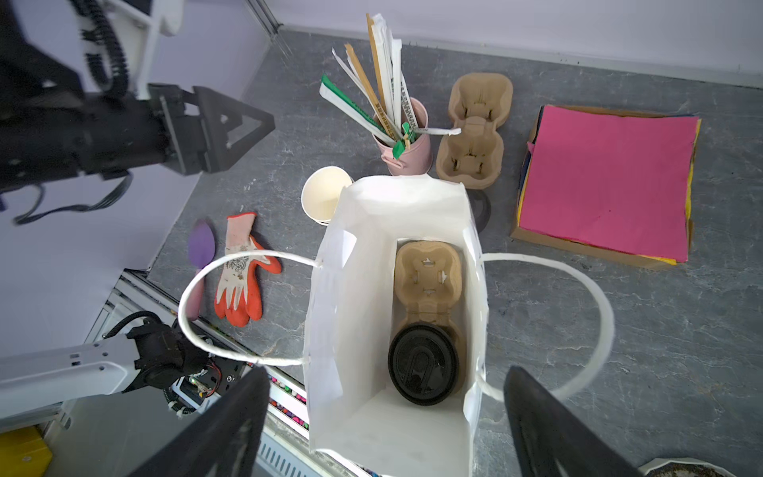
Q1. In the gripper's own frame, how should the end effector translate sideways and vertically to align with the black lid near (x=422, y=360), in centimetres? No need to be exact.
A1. Shift 5cm to the right and 19cm down.

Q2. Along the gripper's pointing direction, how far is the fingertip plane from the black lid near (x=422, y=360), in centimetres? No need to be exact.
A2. 17cm from the fingertips.

